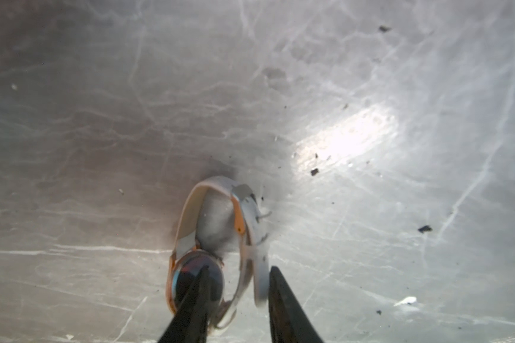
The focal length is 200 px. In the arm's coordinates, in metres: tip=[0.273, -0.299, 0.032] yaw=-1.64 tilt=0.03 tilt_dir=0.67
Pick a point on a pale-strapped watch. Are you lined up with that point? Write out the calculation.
Pale-strapped watch: pixel (188, 259)
Spot straight below the gripper: (241, 248)
Gap right in the image ≈ -0.026 m
Gap up in the image ≈ 0.007 m, ignoring height (the point only appears below the landing spot because of the viewpoint)
Image right, in the arm's axes = (cos(yaw), sin(yaw)) = (cos(-1.64), sin(-1.64)) = (-0.069, -0.998)
Image up, in the arm's axes = (-sin(yaw), cos(yaw)) = (0.998, -0.069)
Move = gap right * image right + gap up * image up = -0.026 * (-0.069, -0.998) + 0.007 * (0.998, -0.069) = (0.009, 0.025) m
New position = tip + move = (0.273, -0.299) + (0.009, 0.025) = (0.282, -0.274) m
Length of the move = sqrt(0.009^2 + 0.025^2) = 0.027 m
Lined up (within 0.02 m)? 0.027 >= 0.02, so no
